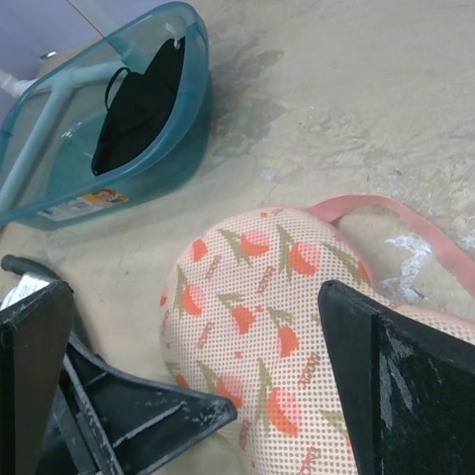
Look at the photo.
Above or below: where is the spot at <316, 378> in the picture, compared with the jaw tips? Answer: below
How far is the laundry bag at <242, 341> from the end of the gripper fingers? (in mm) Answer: approx 176 mm
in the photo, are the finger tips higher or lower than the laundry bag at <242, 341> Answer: higher
